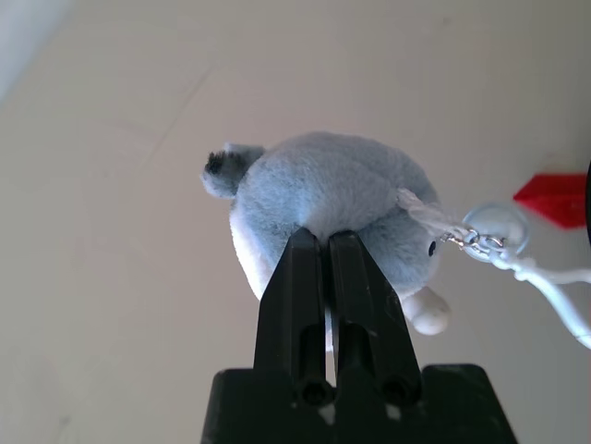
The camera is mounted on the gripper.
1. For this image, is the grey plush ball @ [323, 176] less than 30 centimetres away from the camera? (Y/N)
Y
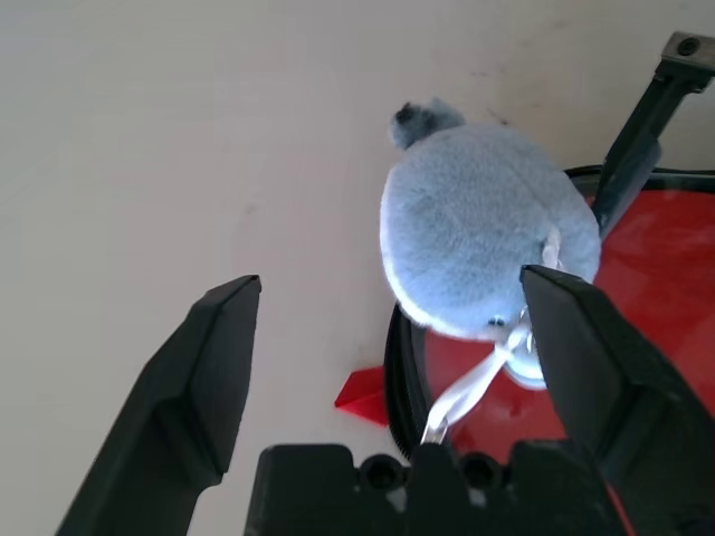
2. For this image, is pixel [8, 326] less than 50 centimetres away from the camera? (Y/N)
Y
